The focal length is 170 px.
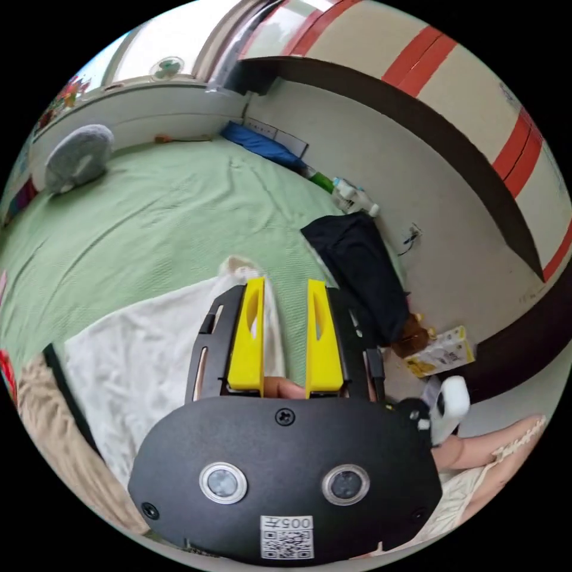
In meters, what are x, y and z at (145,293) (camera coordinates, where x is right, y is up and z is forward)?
(-0.336, -0.009, 0.305)

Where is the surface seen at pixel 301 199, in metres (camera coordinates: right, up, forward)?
(0.065, 0.472, 0.811)

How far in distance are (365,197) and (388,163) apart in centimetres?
40.4

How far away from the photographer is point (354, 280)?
18.89 inches

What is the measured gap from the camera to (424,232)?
0.914 meters

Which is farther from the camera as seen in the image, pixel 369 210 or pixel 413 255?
pixel 413 255

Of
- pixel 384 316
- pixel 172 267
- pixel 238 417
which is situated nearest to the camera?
pixel 238 417

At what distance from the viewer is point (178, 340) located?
297 mm

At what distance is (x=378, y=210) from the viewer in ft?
2.728

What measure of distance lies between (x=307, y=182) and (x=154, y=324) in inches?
46.39

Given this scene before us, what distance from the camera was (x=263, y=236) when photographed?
54.6 cm

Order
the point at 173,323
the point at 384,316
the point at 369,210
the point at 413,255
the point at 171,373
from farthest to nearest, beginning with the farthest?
the point at 413,255 → the point at 369,210 → the point at 384,316 → the point at 173,323 → the point at 171,373

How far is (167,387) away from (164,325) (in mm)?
130

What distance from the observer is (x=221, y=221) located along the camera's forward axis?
0.513m

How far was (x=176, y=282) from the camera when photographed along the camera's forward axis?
354mm

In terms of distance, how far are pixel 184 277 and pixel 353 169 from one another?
1.288m

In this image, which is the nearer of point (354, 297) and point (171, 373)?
point (171, 373)

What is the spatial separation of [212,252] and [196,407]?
45.7 cm

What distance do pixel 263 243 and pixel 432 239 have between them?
3.887ft

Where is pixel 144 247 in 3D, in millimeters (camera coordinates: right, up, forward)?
(-404, 117, 355)

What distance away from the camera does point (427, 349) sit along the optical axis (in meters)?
1.126

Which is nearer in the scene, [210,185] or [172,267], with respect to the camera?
[172,267]

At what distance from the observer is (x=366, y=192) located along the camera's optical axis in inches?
40.74
